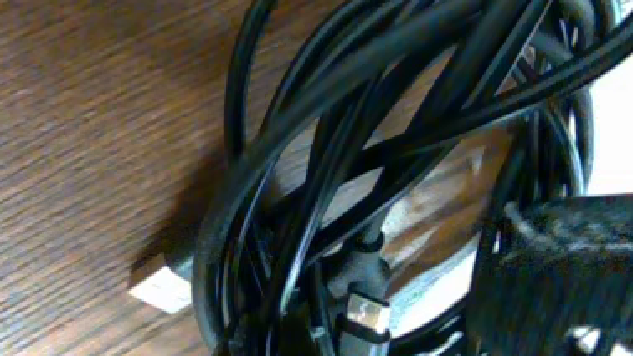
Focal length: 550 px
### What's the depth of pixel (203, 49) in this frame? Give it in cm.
Estimated at 9.5 cm.

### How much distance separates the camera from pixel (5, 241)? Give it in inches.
Roughly 3.7 in.

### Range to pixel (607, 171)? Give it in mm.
165 mm or so.

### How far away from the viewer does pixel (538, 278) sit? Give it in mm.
86 mm, roughly.

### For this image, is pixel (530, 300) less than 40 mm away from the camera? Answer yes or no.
no

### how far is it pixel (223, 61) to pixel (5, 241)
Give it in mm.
approx 51 mm

